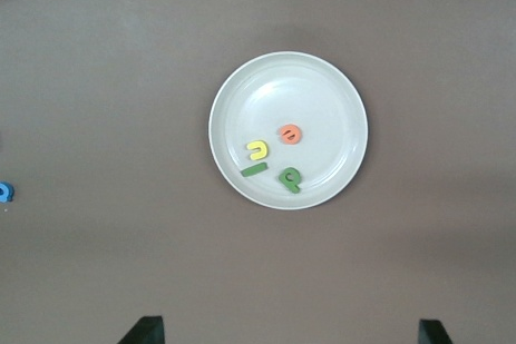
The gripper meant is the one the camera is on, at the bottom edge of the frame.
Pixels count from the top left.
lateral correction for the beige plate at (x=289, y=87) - left
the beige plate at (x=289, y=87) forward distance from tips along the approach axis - 0.401 meters
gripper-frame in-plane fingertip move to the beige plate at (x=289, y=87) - left 0.029 meters and up 0.122 meters
